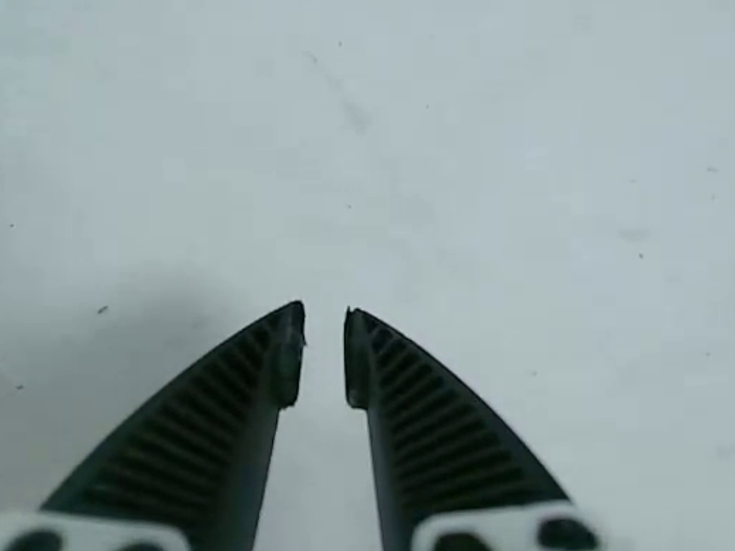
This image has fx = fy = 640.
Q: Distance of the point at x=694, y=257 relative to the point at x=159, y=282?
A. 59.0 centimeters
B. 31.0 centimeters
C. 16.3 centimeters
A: C
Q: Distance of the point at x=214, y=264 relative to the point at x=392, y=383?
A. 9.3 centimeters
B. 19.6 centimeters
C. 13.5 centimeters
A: A
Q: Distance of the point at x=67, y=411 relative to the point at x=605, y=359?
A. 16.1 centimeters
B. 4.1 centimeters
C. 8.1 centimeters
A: A
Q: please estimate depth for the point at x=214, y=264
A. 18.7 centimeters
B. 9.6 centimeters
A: A
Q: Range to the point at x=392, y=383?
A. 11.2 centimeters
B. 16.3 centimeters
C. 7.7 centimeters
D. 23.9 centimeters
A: A
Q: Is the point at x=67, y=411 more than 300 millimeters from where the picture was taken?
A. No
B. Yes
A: A
